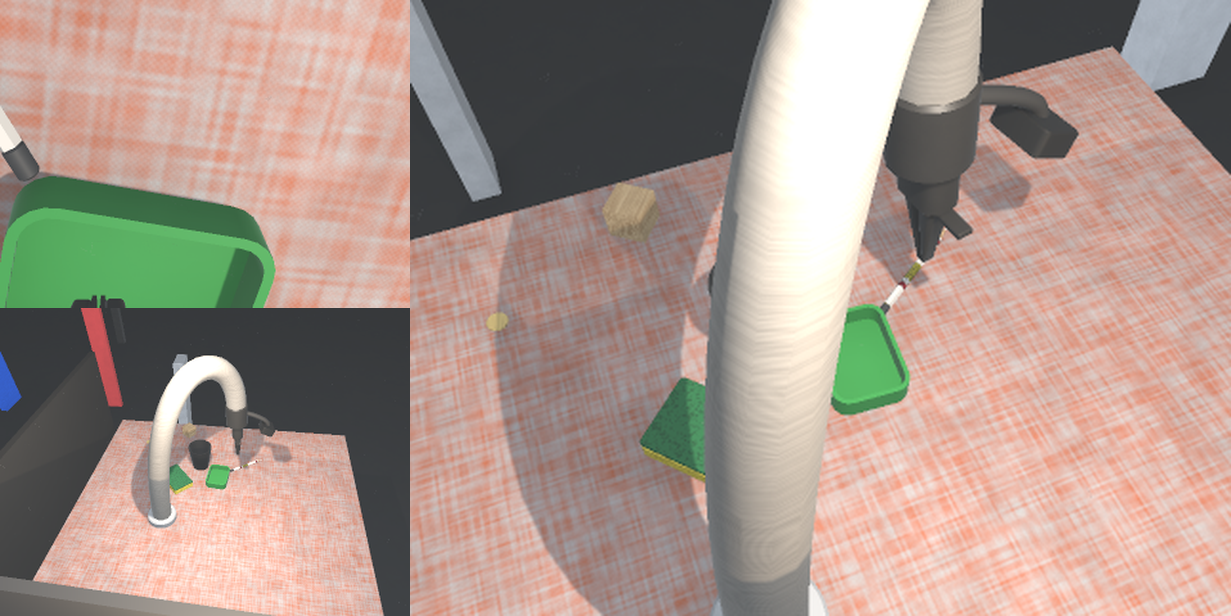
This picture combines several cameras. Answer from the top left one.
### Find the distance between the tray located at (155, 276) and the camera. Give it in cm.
Roughly 24.2 centimeters

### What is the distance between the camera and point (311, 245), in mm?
Roughly 250 millimeters

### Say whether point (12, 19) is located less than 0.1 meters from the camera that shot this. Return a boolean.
False

